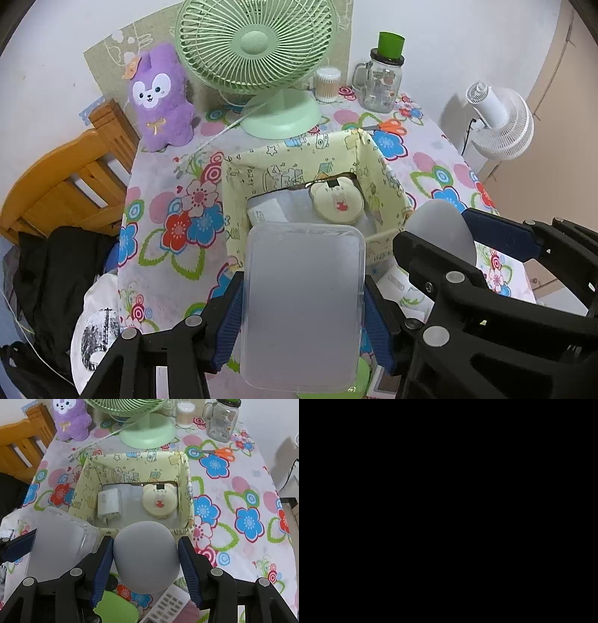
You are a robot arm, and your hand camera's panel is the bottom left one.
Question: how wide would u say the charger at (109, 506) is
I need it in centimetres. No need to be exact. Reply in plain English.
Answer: 5cm, roughly.

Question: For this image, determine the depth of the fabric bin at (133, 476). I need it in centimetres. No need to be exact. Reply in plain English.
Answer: Around 34cm.

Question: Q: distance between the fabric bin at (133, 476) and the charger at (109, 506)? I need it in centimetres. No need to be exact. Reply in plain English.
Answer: Roughly 8cm.

